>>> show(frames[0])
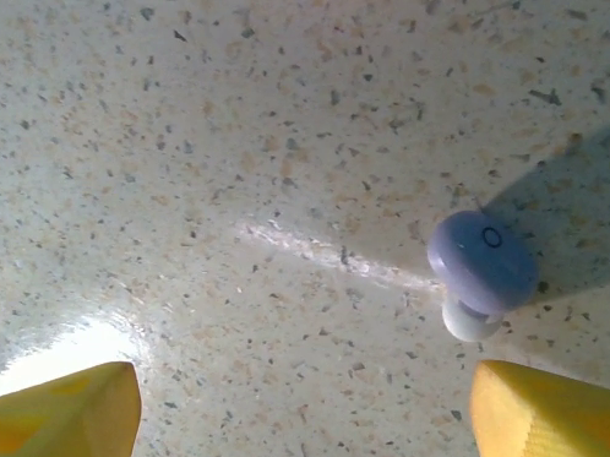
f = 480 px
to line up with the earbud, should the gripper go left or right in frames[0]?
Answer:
Right
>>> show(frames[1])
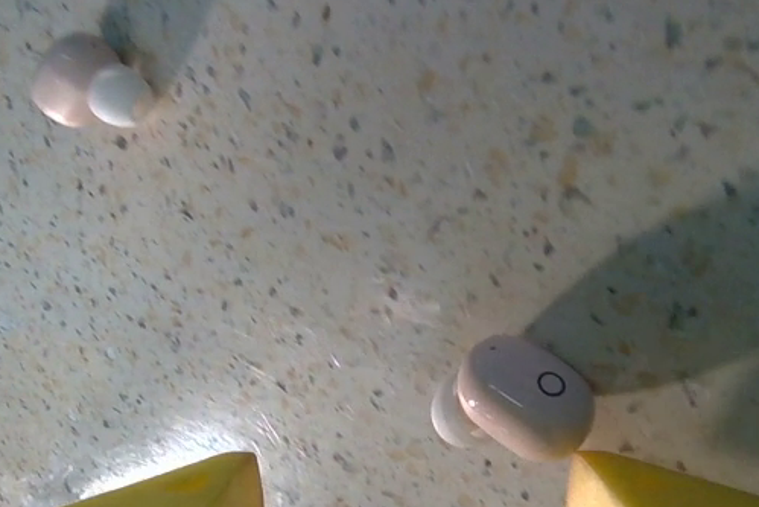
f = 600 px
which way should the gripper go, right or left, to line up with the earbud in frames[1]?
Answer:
Right
